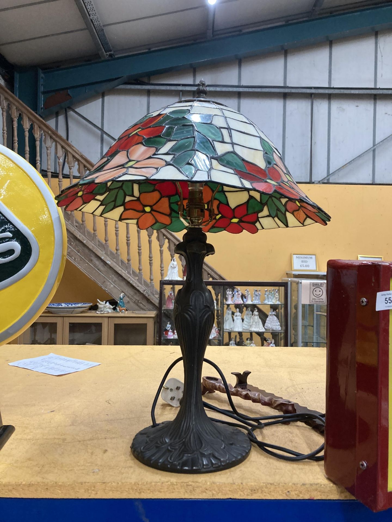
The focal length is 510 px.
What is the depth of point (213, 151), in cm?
67.8
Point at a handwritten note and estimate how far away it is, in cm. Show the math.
Position in the image: (54, 365)
Endpoints: (9, 364), (98, 365)
Size in pixels = sqrt((98 - 9)^2 + (365 - 364)^2) = 89 px
Physical size ≈ 21.8 cm
Depth = focal length * physical size / size in pixels = 510 * 21.8 / 89 = 124.9 cm
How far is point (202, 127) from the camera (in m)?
0.707
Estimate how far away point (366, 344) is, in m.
0.704
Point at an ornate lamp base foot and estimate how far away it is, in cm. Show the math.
Position in the image: (191, 448)
Endpoints: (130, 448), (250, 447)
Size in pixels = sqrt((250 - 130)^2 + (448 - 447)^2) = 120 px
Physical size ≈ 18.7 cm
Depth = focal length * physical size / size in pixels = 510 * 18.7 / 120 = 79.5 cm
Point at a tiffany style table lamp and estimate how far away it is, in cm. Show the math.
Position in the image: (198, 199)
Endpoints: (192, 471), (201, 83)
Size in pixels = sqrt((201 - 192)^2 + (471 - 83)^2) = 388 px
Physical size ≈ 61.2 cm
Depth = focal length * physical size / size in pixels = 510 * 61.2 / 388 = 80.4 cm
